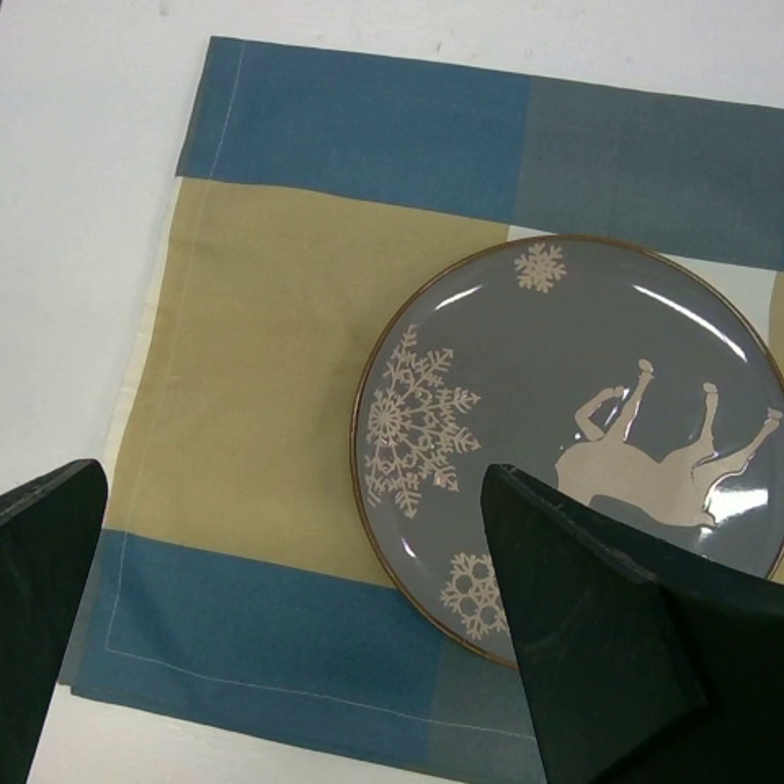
Q: Horizontally in the image, which side of the checked placemat at (258, 361) is the gripper on?
A: Right
Q: To place the checked placemat at (258, 361) at the grey plate at (577, 443), which direction across the image would it travel, left or right?
A: Right
Q: Will the fingertips go beyond the grey plate at (577, 443) if the gripper is pushed forward 6 cm? True or false?
A: False
